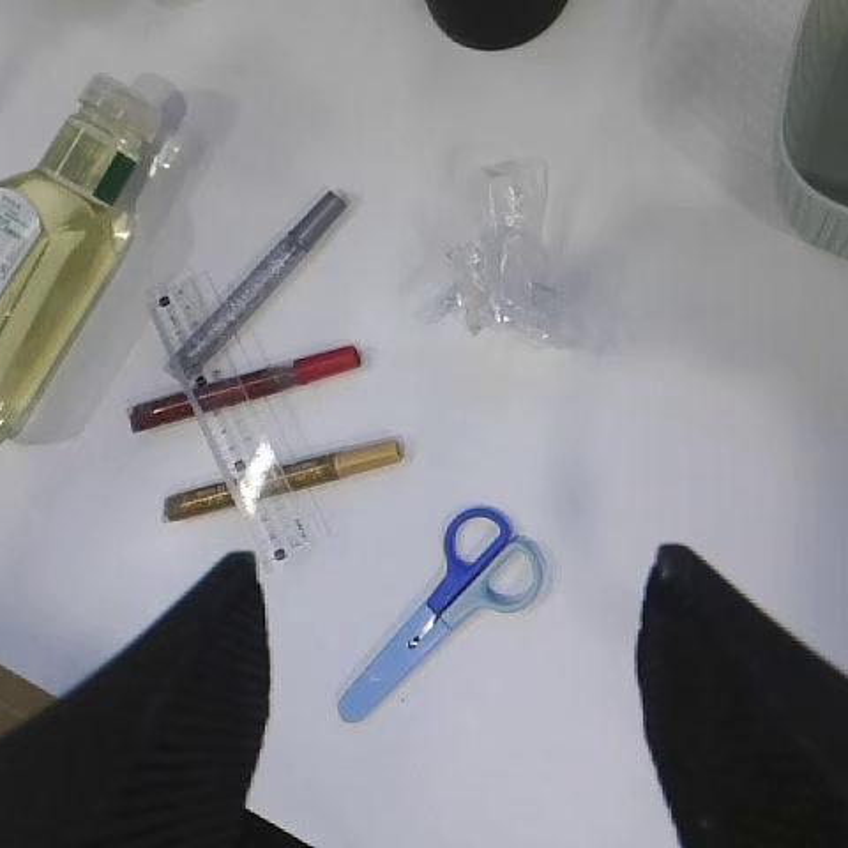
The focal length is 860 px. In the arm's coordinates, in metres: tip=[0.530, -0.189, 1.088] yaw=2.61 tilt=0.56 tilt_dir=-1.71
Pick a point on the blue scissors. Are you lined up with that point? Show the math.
Blue scissors: pixel (444, 610)
Going straight down, the gripper lands at: (584, 494)
Gap right in the image ≈ -0.067 m
Gap up in the image ≈ -0.054 m
Image right, in the arm's axes = (cos(yaw), sin(yaw)) = (cos(2.61), sin(2.61)) = (-0.862, 0.507)
Image up, in the arm's axes = (-sin(yaw), cos(yaw)) = (-0.507, -0.862)
Move = gap right * image right + gap up * image up = -0.067 * (-0.862, 0.507) + (-0.054) * (-0.507, -0.862) = (0.085, 0.013) m
Target = tip + move = (0.530, -0.189) + (0.085, 0.013) = (0.615, -0.176) m
Length of the move = sqrt(0.085^2 + 0.013^2) = 0.086 m
Lined up (within 0.02 m)? 0.086 >= 0.02, so no
